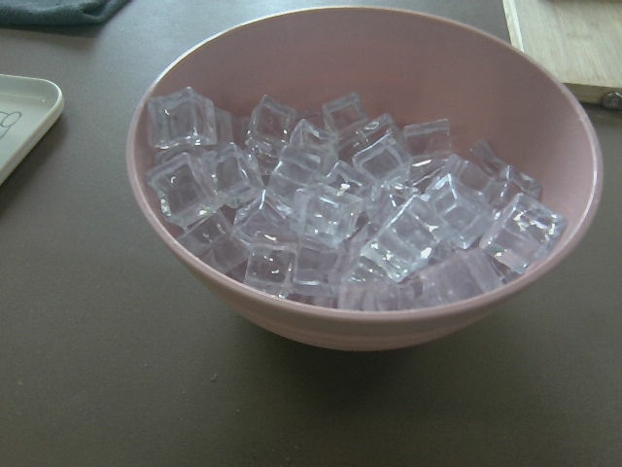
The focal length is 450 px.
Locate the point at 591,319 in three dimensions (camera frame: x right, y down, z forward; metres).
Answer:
(0.152, 0.045, 0.245)

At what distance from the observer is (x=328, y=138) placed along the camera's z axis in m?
0.240

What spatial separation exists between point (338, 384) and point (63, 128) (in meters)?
0.282

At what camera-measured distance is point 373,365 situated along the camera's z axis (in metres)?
0.230

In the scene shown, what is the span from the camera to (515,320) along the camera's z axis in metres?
0.245

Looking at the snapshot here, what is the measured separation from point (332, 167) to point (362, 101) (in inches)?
2.77

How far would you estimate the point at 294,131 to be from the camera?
0.771 ft

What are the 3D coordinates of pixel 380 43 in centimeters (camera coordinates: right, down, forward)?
(4.0, -11.1, 26.1)

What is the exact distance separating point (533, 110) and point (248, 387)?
7.75 inches

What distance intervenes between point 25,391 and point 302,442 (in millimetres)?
140

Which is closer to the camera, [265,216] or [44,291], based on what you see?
[265,216]

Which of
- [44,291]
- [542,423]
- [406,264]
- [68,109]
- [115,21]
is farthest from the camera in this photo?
[115,21]

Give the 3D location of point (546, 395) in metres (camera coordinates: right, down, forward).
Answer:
(0.115, 0.078, 0.221)

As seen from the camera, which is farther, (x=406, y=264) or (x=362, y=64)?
(x=362, y=64)

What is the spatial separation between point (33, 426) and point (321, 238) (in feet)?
0.542

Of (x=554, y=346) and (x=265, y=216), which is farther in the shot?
(x=554, y=346)

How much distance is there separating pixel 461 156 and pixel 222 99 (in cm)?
13.8

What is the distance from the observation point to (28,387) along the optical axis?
224 millimetres

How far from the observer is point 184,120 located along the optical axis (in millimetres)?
199

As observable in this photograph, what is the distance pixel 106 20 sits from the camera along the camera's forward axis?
44.3 centimetres

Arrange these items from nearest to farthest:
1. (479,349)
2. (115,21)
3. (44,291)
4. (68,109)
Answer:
(479,349)
(44,291)
(68,109)
(115,21)

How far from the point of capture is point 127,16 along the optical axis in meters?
0.448

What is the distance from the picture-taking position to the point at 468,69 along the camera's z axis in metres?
0.249
